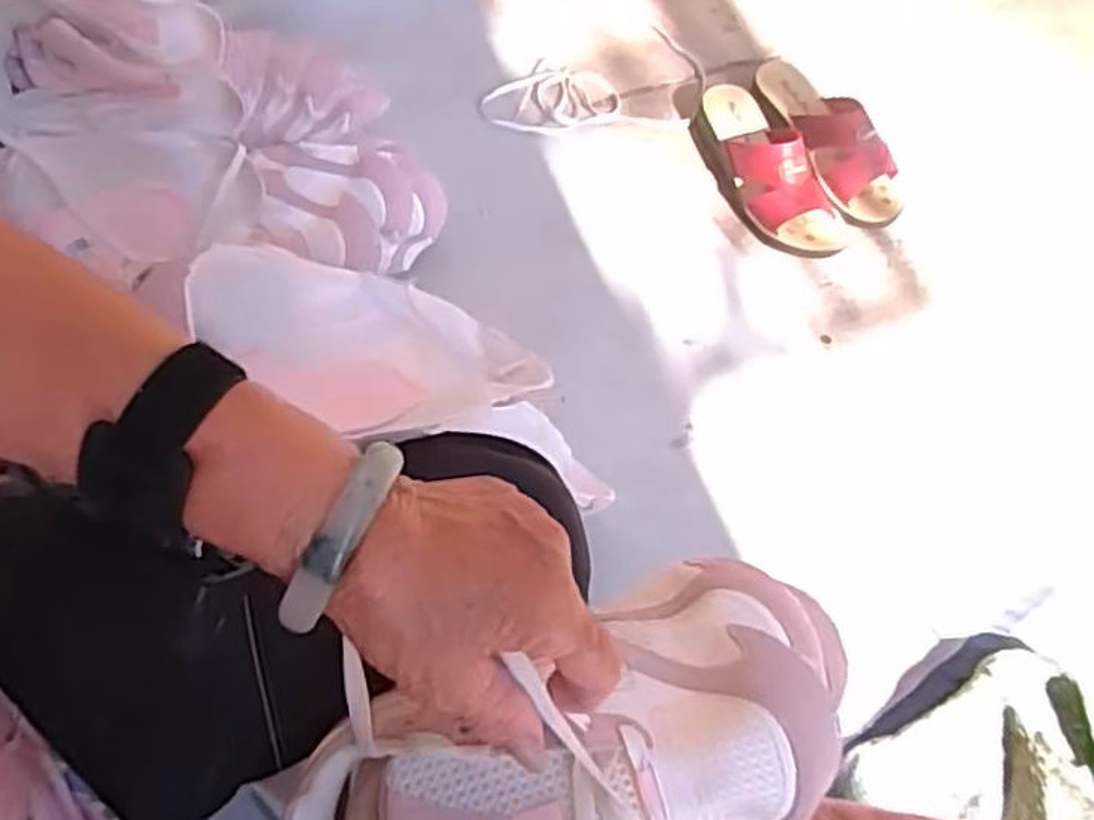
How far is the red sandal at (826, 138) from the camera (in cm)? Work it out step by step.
Edge pixels: (774, 57), (891, 223)
Physical span ≈ 22.4 cm
Span in the image = √((891 - 774)² + (223 - 57)²) = 203 px
Focal length ≈ 900 px
Depth = focal length · physical span / span in the image = 900 · 22.4 / 203 = 99.3 cm
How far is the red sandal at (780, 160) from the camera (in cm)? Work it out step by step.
Edge pixels: (719, 82), (808, 259)
Physical span ≈ 21.1 cm
Span in the image = √((808 - 719)² + (259 - 82)²) = 198 px
Depth = focal length · physical span / span in the image = 900 · 21.1 / 198 = 95.9 cm
